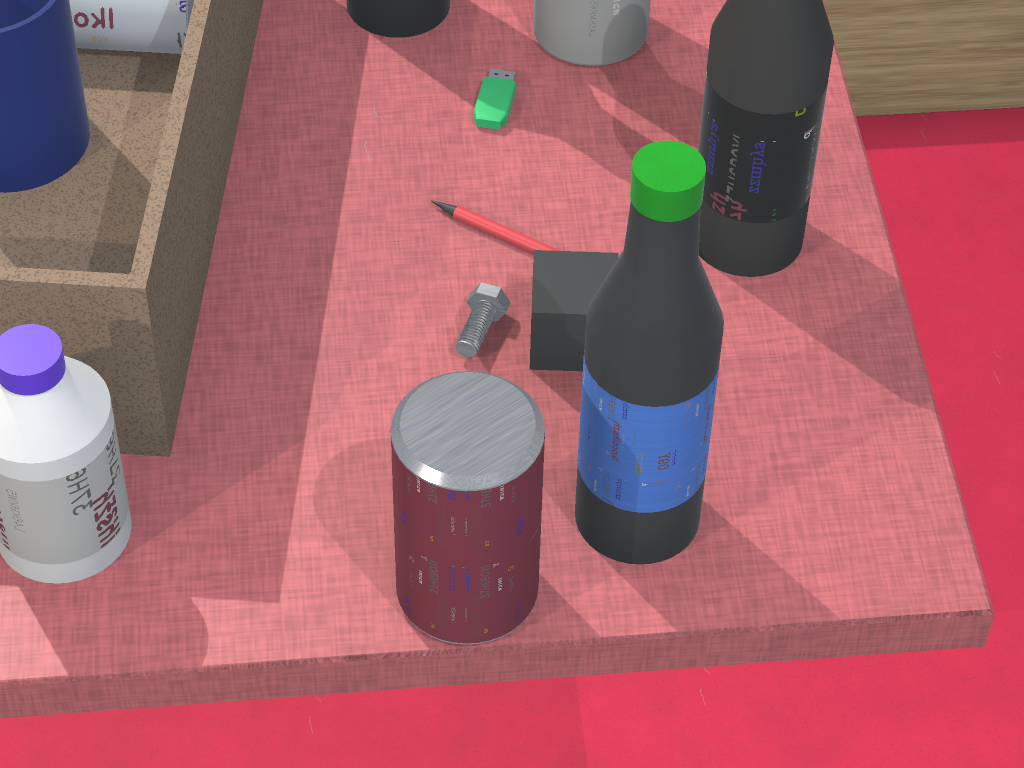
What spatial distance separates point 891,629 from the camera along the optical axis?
1.12 metres

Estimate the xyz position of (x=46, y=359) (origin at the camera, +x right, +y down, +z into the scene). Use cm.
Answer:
(-20.1, -1.1, 103.5)

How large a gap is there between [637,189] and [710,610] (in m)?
0.23

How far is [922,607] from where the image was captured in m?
1.11

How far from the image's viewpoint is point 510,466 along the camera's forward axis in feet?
3.31

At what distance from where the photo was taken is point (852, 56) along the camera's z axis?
2401 millimetres

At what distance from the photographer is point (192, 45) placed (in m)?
1.18

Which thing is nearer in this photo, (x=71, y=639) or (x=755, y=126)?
(x=71, y=639)

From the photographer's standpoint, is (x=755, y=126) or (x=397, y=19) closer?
(x=755, y=126)

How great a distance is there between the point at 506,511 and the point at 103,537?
0.20 meters

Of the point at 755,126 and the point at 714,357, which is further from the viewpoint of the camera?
the point at 755,126

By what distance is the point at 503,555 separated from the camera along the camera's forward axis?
104.7cm

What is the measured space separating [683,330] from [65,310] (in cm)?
28.5

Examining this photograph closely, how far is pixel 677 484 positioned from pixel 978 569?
0.513 ft

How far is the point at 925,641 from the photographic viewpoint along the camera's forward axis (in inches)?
44.34

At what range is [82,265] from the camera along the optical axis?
4.081 ft

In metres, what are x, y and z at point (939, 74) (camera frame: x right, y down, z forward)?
(0.433, -0.314, 2.431)
